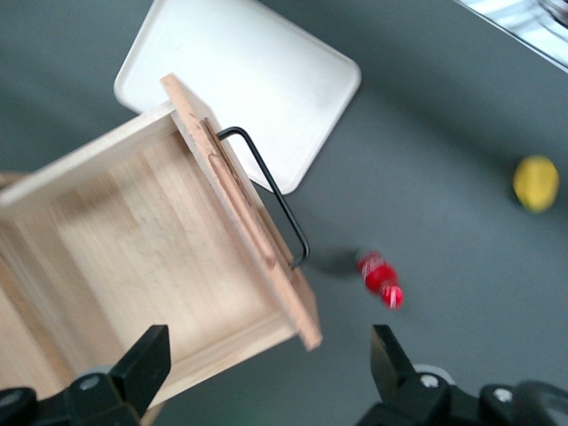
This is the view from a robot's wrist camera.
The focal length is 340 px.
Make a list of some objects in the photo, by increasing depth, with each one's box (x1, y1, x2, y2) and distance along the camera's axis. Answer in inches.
- wooden drawer: [0, 75, 321, 405]; 14.7 in
- red bottle: [357, 250, 404, 310]; 20.3 in
- yellow object: [513, 155, 559, 213]; 23.0 in
- white tray: [114, 0, 360, 193]; 24.1 in

